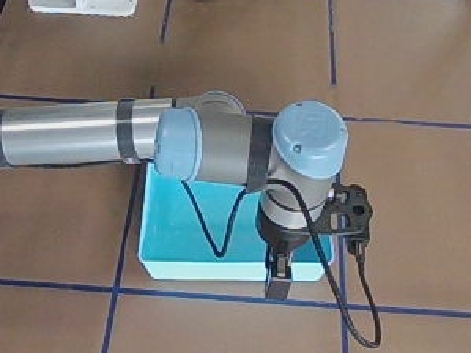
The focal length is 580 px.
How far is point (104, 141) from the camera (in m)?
0.715
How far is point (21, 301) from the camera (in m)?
1.011
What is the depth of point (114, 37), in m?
1.373
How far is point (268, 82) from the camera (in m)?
1.296
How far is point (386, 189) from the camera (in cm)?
114.2
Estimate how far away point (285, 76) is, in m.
1.305
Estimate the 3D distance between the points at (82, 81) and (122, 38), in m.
0.149
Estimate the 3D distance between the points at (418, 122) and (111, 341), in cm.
74.9
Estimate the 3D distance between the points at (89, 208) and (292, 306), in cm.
42.2
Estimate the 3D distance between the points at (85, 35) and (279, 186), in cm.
91.1
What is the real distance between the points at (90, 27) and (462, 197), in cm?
90.5
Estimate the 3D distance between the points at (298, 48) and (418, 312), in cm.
63.4
